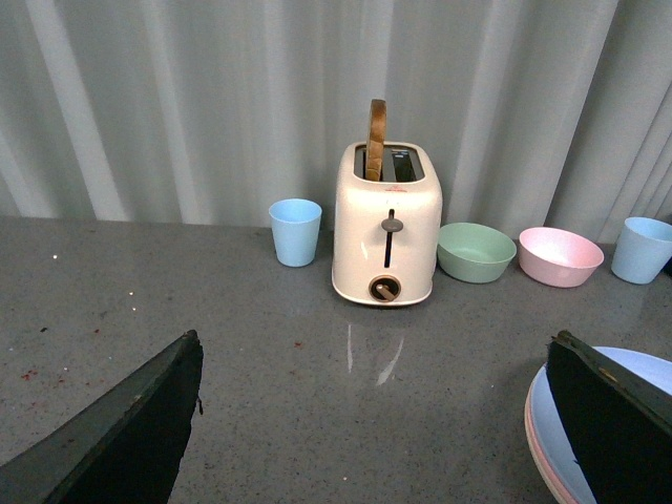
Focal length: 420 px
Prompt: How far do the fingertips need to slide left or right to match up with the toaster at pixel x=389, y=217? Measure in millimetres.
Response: right: 52

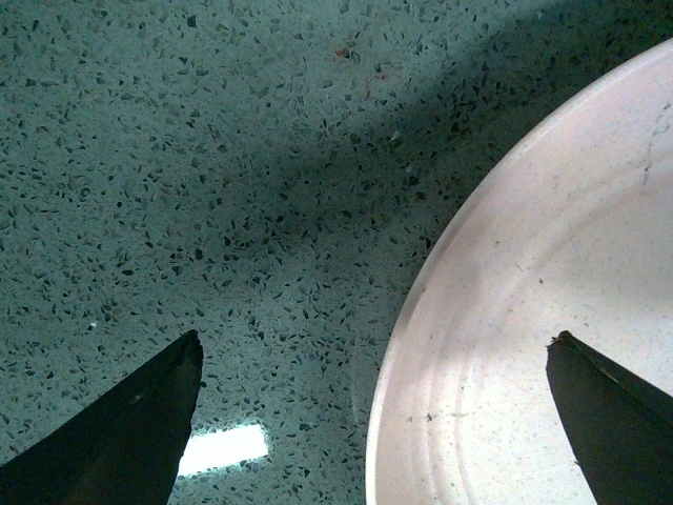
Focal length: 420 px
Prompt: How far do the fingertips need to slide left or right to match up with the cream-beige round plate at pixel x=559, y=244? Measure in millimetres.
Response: right: 58

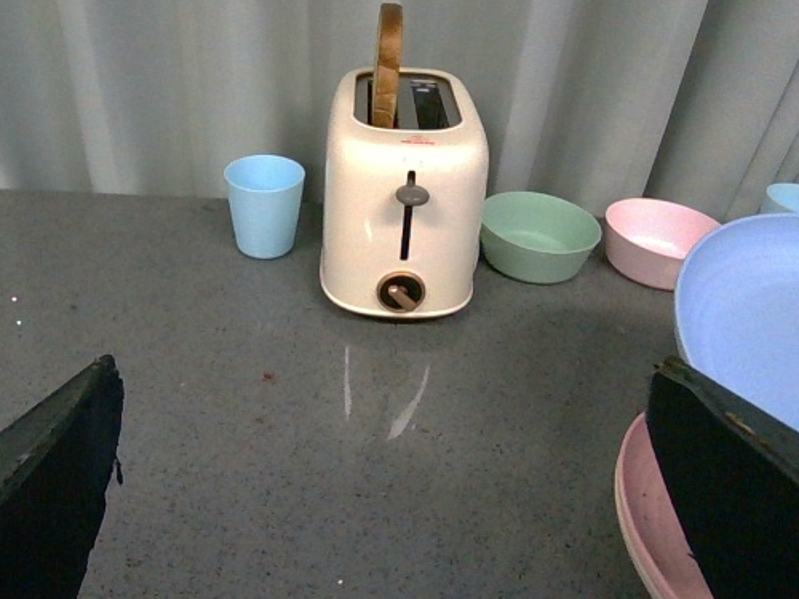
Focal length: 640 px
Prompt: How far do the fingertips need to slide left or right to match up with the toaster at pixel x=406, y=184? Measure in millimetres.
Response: right: 52

